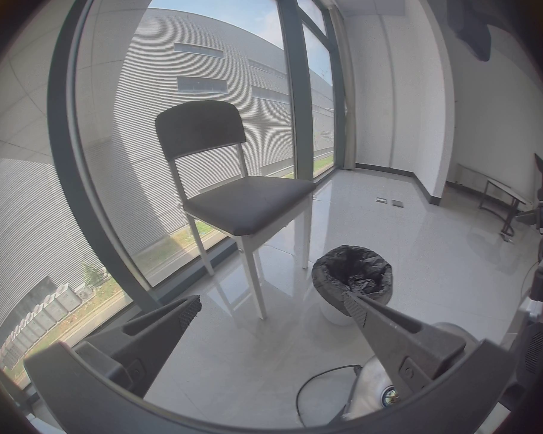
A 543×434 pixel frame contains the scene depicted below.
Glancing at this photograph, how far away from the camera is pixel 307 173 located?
1.43 meters

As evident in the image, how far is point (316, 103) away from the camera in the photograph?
1585 millimetres

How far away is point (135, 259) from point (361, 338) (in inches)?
38.36

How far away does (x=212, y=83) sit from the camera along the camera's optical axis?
63.3 cm

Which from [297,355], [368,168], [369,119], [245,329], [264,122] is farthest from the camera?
[368,168]

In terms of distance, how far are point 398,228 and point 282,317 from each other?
1.05 metres

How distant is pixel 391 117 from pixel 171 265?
3.40 metres

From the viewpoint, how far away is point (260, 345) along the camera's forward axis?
0.45 metres

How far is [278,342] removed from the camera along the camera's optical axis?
46.0 centimetres

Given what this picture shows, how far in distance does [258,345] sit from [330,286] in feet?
1.12

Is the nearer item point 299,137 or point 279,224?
point 279,224

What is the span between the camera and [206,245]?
855 mm

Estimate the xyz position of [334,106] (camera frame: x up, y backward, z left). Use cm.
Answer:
(183.6, -213.1, -105.3)

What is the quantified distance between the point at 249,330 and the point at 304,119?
59.34 inches

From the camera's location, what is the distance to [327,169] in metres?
2.35

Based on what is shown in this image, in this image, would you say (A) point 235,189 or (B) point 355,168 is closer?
(A) point 235,189

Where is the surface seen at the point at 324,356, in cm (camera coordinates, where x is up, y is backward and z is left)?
(-47.4, -39.5, -18.4)

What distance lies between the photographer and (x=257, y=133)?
991mm

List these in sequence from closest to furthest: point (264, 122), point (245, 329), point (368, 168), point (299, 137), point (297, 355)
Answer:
point (297, 355) → point (245, 329) → point (264, 122) → point (299, 137) → point (368, 168)

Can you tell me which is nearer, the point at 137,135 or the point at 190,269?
the point at 137,135

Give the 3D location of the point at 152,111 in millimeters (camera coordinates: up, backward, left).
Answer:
(441, -459, 484)

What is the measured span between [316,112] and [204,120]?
63.61 inches

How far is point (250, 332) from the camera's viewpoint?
49.7cm
